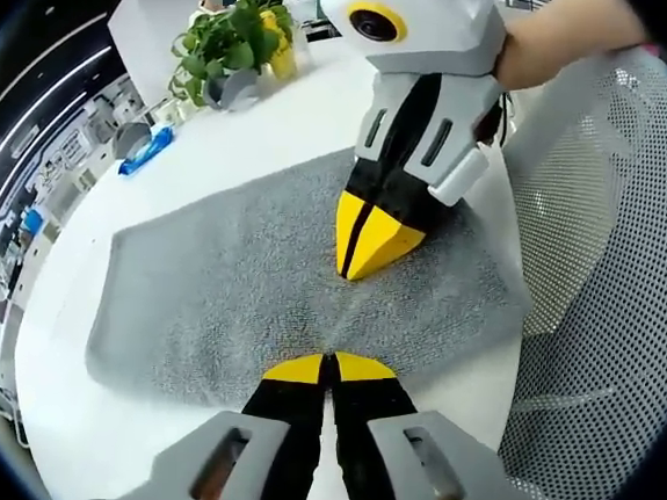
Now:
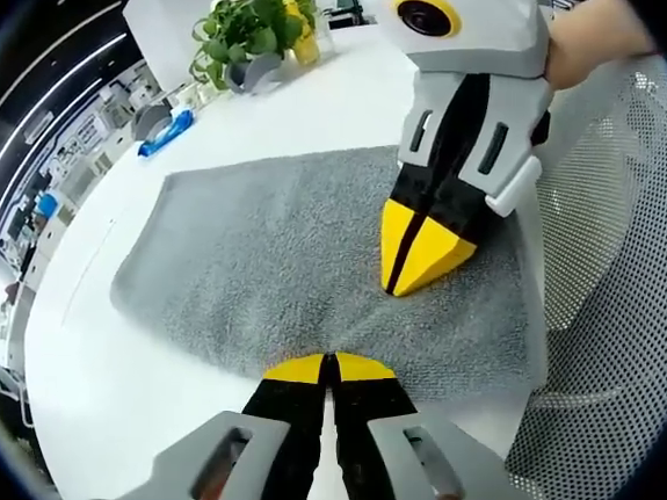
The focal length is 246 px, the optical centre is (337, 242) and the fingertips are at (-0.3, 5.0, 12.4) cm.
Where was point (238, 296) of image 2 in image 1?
[217, 329]
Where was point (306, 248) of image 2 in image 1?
[269, 266]
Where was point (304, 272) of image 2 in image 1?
[273, 287]
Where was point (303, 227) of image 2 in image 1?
[260, 248]
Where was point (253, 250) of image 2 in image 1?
[219, 281]
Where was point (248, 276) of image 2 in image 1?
[221, 307]
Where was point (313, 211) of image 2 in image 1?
[266, 232]
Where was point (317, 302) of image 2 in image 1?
[296, 310]
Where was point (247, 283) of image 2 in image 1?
[222, 314]
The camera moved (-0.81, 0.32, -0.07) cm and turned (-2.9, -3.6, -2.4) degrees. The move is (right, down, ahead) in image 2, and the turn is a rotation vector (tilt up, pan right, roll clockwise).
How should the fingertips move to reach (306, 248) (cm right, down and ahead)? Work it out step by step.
In image 1: (269, 266)
Lens distortion: too large to triangulate
Estimated depth ≈ 15.8 cm
Right of the camera = (x - centre x) · depth / focal length = (306 - 337) · 15.8 / 246 = -2.0 cm
Down from the camera = (y - centre y) · depth / focal length = (248 - 242) · 15.8 / 246 = 0.4 cm
From the fingertips = (right, down, depth) - fingertips = (-2.0, 0.4, 15.8) - (-0.3, 5.0, 12.4) = (-1.7, -4.6, 3.4) cm
Between the fingers? no
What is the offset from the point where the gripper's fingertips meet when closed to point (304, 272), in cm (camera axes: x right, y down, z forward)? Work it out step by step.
In image 1: (273, 287)
Lens distortion: too large to triangulate
Estimated depth ≈ 14.8 cm
Right of the camera = (x - centre x) · depth / focal length = (304 - 337) · 14.8 / 246 = -2.0 cm
Down from the camera = (y - centre y) · depth / focal length = (272 - 242) · 14.8 / 246 = 1.8 cm
From the fingertips = (right, down, depth) - fingertips = (-2.0, 1.8, 14.8) - (-0.3, 5.0, 12.4) = (-1.7, -3.2, 2.4) cm
Between the fingers? no
